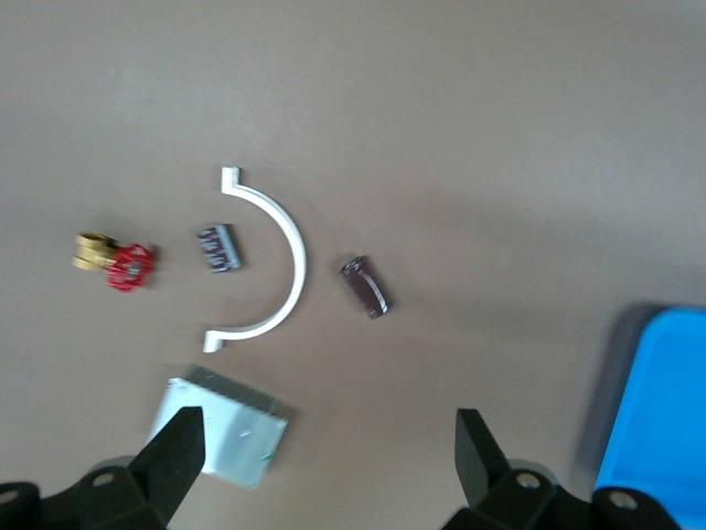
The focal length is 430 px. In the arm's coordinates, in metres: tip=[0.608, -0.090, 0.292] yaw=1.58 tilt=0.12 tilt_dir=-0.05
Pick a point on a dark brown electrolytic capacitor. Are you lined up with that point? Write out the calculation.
Dark brown electrolytic capacitor: at (356, 273)
Spot straight below the gripper: (348, 271)
Offset right in the picture ≈ 0.009 m
Offset up in the picture ≈ -0.001 m
Picture right, in the arm's axes = (cos(yaw), sin(yaw)) = (cos(1.58), sin(1.58)) = (-0.009, 1.000)
Picture up, in the arm's axes = (-sin(yaw), cos(yaw)) = (-1.000, -0.009)
Move = offset right × picture right + offset up × picture up = 0.009 × (-0.009, 1.000) + (-0.001) × (-1.000, -0.009) = (0.001, 0.009) m
Goal = tip + move = (0.608, -0.090) + (0.001, 0.009) = (0.609, -0.081) m
Length of the move = √(0.001² + 0.009²) = 0.009 m
Lined up (within 0.02 m)? 0.009 < 0.02, so yes
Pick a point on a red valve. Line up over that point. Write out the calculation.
Red valve: at (130, 269)
Spot straight below the gripper: (348, 271)
Offset right in the picture ≈ -0.218 m
Offset up in the picture ≈ 0.010 m
Picture right, in the arm's axes = (cos(yaw), sin(yaw)) = (cos(1.58), sin(1.58)) = (-0.009, 1.000)
Picture up, in the arm's axes = (-sin(yaw), cos(yaw)) = (-1.000, -0.009)
Move = offset right × picture right + offset up × picture up = -0.218 × (-0.009, 1.000) + 0.010 × (-1.000, -0.009) = (-0.008, -0.218) m
Goal = tip + move = (0.608, -0.090) + (-0.008, -0.218) = (0.600, -0.308) m
Length of the move = √((-0.008)² + (-0.218)²) = 0.218 m
Lined up before moving (within 0.02 m)? 0.218 ≥ 0.02, so no
